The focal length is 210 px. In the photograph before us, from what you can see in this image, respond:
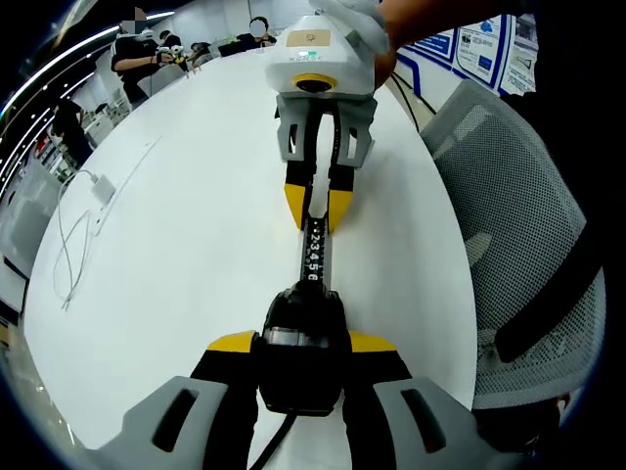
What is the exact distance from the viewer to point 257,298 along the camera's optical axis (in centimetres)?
18.2

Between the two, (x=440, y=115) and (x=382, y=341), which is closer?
(x=382, y=341)

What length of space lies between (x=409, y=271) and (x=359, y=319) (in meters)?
0.072

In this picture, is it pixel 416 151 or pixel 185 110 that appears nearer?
pixel 416 151

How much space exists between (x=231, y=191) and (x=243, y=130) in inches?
6.22

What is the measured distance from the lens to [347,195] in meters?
0.183

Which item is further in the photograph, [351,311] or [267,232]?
[267,232]

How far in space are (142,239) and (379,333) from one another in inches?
12.22

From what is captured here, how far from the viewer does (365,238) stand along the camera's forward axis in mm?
212

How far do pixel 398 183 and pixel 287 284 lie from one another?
19.1 cm

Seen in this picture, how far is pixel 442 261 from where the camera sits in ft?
0.638

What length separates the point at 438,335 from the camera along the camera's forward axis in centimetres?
15.8

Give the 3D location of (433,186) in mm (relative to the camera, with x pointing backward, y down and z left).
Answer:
(-248, -74, -177)

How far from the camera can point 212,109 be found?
41.0cm

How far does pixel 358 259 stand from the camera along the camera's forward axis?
0.657 feet

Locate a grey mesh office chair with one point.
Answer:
[509, 196]

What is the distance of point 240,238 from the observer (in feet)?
0.702

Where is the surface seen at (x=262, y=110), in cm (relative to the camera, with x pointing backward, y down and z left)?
(-37.1, -27.2, 9.6)
